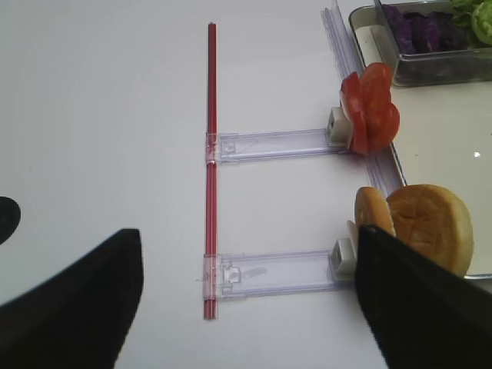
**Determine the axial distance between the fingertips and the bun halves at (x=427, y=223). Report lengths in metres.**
0.147 metres

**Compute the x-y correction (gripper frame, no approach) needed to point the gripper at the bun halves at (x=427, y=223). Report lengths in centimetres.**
13.7 centimetres to the right / 7.4 centimetres down

